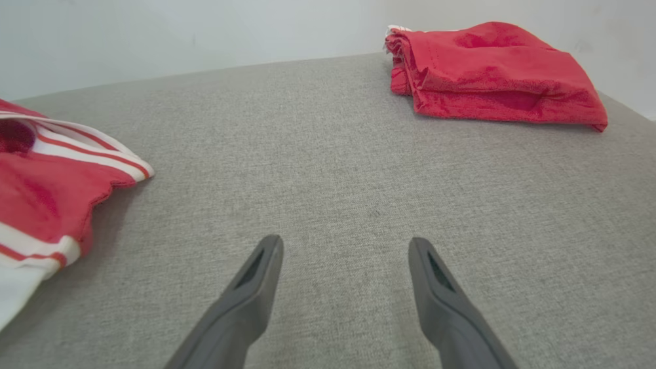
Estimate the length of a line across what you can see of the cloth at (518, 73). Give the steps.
Actual size: about 14.9 cm
Opposite edges: (393, 63), (589, 80)
Size in the image = sqrt((589 - 393)^2 + (80 - 63)^2) = 197 px
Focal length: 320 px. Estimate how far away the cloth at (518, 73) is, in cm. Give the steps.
Distance = focal length * actual size / size in the image = 320 * 14.9 / 197 = 24.2 cm
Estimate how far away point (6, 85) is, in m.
0.488
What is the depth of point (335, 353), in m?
0.127
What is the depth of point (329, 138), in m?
0.222
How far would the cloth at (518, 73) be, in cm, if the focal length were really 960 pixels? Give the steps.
Distance = focal length * actual size / size in the image = 960 * 14.9 / 197 = 72.6 cm
